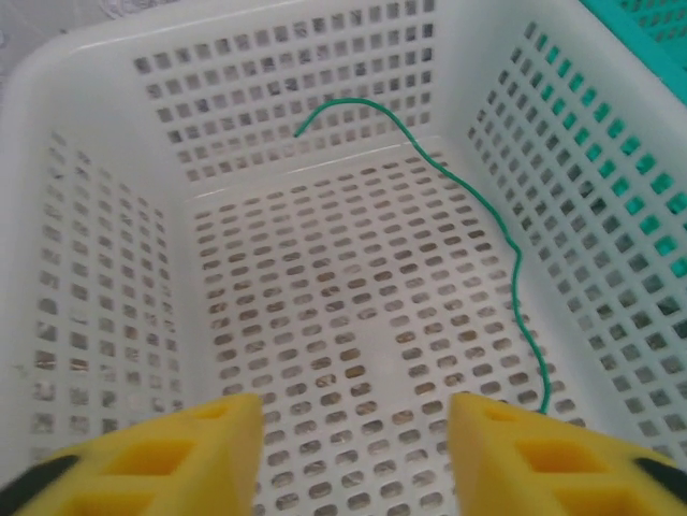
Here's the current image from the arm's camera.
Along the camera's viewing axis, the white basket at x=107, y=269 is 18.6 cm out.
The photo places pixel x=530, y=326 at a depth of 22.6 cm.
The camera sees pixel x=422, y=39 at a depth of 24.3 cm.
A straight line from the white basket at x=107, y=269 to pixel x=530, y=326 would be 21.1 cm long.
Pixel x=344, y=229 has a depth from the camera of 26.0 cm.
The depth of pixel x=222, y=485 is 6.9 cm.
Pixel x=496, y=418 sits 7.8 cm from the camera.
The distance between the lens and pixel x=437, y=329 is 22.8 cm.
